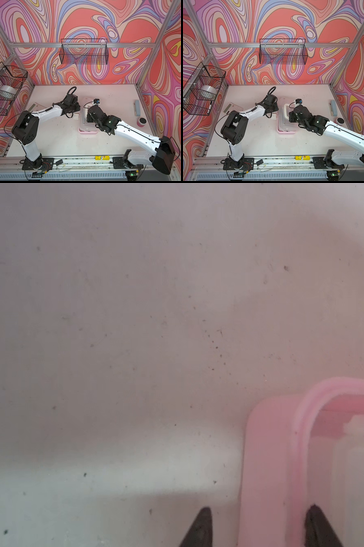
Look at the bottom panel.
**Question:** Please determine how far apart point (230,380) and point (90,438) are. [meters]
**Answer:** Around 0.078 meters.

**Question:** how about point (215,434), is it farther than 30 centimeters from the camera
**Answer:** No

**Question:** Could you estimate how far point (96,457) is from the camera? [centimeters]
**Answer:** Depth: 15.3 centimeters.

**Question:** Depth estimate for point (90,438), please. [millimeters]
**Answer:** Its depth is about 153 millimeters.

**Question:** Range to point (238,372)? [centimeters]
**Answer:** The depth is 16.5 centimeters.

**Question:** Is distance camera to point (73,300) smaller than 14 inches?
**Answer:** Yes

